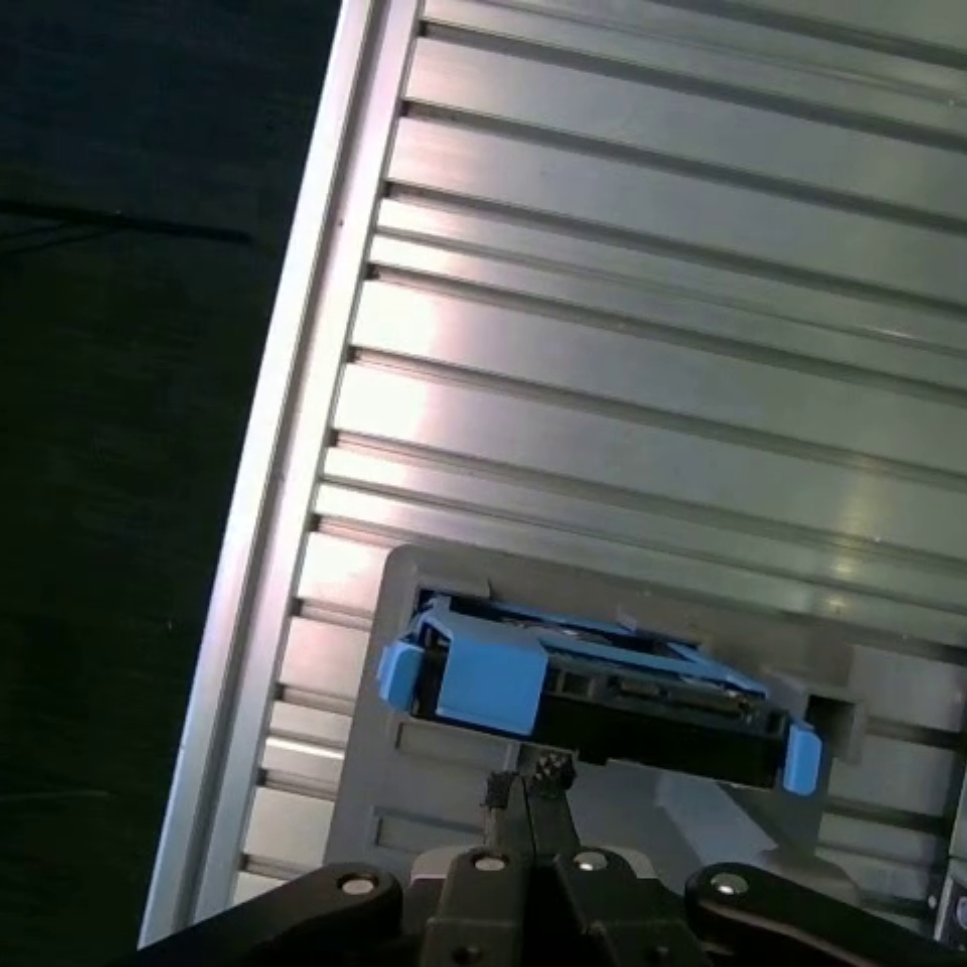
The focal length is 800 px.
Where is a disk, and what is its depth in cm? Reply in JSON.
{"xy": [609, 694], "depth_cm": 21.3}
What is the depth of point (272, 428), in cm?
36.6
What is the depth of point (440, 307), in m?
0.371
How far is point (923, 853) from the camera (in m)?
0.366
